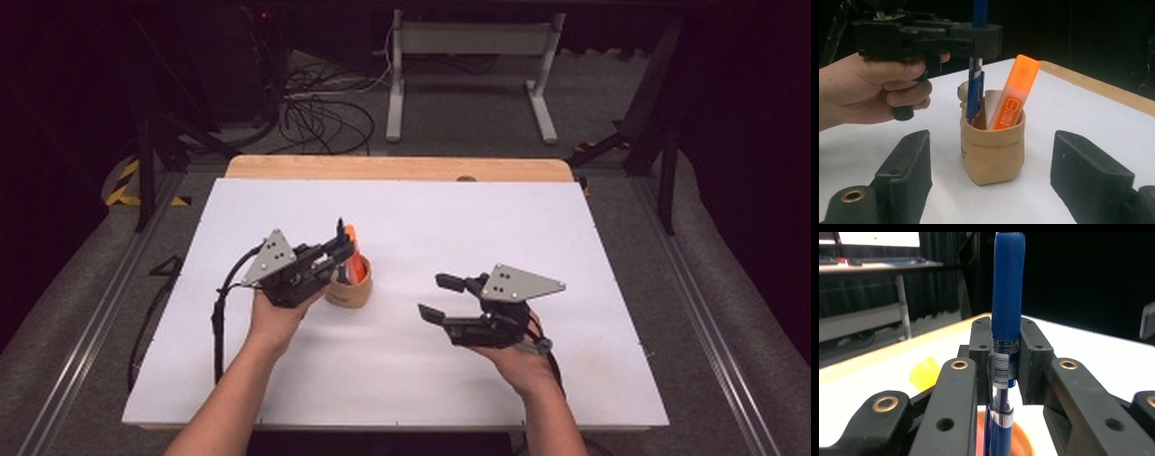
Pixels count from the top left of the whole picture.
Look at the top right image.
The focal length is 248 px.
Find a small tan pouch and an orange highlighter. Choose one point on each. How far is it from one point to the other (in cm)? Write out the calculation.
Small tan pouch: at (992, 151), depth ≈ 25.0 cm
Orange highlighter: at (1012, 93), depth ≈ 25.4 cm
Gap across the image ≈ 6.3 cm
Depth gap = 25.4 - 25.0 = 0.4 cm
Distance = √(gap across the image² + depth gap²) = √(6.3² + 0.4²) = 6.3 cm
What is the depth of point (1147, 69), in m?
1.706
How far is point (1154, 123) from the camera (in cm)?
37.2
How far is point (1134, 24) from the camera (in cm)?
128.9
